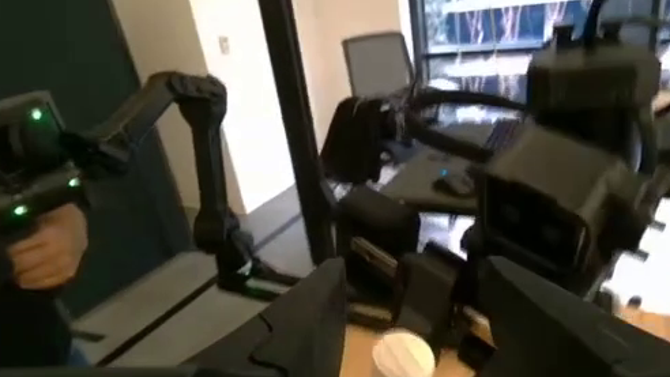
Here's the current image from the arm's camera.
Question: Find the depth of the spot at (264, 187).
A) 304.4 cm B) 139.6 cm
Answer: A)

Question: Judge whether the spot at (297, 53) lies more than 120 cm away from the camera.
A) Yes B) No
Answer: B)

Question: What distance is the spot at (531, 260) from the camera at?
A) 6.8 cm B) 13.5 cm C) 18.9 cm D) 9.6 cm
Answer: C)

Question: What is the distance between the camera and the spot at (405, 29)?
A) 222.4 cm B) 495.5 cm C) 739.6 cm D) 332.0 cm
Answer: D)

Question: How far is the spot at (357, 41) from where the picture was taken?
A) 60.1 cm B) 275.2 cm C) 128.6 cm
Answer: B)

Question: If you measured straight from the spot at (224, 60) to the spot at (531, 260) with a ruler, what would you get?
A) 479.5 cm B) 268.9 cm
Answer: B)

